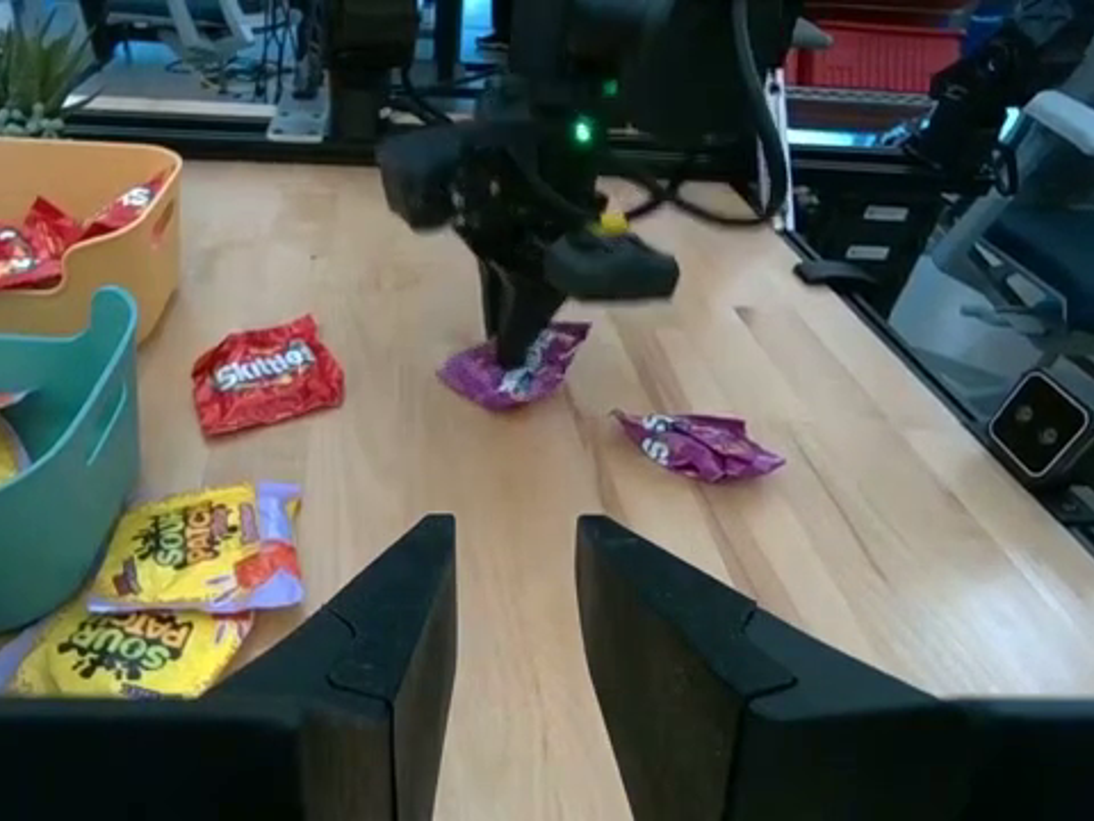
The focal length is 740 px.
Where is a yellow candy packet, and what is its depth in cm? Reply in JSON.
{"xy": [199, 550], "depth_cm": 29.5}
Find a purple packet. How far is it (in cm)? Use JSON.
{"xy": [700, 445], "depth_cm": 37.0}
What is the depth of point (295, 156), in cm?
67.7
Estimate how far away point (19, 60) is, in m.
0.532
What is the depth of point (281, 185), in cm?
63.2
